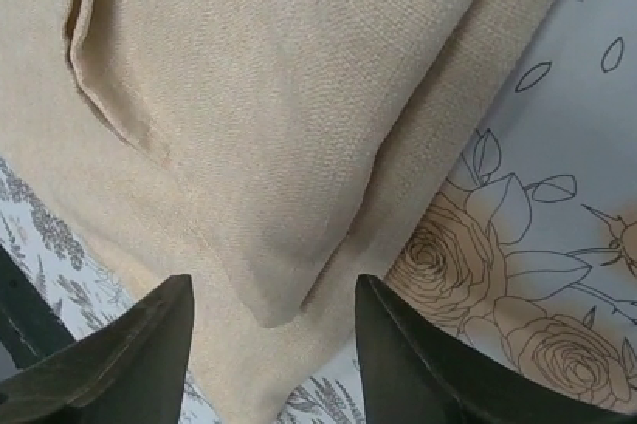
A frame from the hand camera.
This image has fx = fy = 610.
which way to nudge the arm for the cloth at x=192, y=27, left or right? Left.
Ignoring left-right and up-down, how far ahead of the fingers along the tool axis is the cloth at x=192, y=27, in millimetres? Roughly 73 mm.
